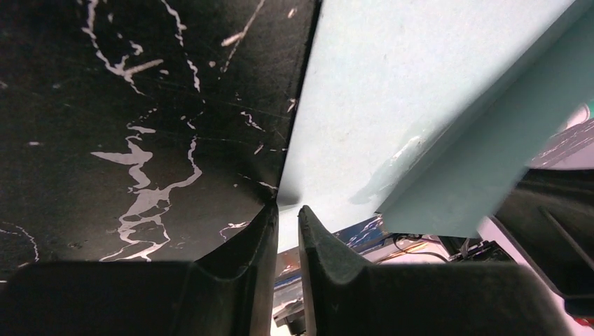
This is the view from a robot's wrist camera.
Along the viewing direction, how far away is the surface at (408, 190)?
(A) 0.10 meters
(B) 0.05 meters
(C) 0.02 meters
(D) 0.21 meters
D

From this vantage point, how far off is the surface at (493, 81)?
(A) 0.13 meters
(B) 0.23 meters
A

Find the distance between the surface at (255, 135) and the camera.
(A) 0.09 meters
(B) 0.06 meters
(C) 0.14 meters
A

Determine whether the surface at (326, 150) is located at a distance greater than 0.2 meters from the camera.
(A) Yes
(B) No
B

